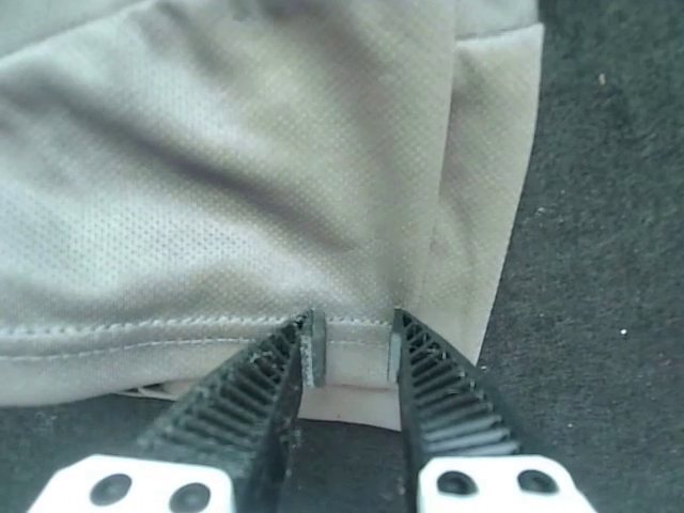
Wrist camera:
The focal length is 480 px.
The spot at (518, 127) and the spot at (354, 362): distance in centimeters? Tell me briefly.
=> The distance is about 7.6 centimetres.
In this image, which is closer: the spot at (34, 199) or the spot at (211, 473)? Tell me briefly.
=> The spot at (211, 473) is closest.
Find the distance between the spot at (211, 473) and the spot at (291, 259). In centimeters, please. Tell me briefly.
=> Somewhere around 6.3 centimetres.
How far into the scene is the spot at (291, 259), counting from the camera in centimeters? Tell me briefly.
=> Somewhere near 13.0 centimetres.
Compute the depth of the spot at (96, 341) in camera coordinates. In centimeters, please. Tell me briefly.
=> Close to 13.1 centimetres.
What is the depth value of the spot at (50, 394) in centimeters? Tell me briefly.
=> Roughly 13.2 centimetres from the viewpoint.
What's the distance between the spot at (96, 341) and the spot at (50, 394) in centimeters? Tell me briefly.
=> I'd say 2.0 centimetres.
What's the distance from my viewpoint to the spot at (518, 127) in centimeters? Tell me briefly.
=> It's about 12.5 centimetres away.
